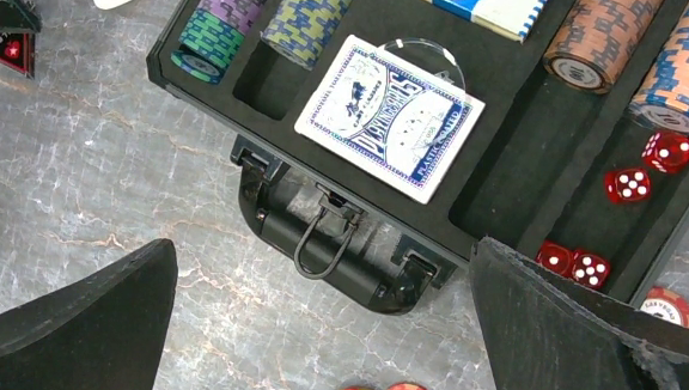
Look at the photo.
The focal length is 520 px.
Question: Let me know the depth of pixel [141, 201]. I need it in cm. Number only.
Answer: 39.4

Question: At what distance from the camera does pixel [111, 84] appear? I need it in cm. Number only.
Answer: 40.9

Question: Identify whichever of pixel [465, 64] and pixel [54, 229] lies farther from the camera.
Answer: pixel [54, 229]

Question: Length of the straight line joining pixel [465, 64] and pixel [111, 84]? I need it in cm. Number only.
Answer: 28.1

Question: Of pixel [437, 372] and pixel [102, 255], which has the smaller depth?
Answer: pixel [437, 372]

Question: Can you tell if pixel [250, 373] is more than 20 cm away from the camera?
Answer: Yes

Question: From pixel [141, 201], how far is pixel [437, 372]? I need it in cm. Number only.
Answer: 24.9

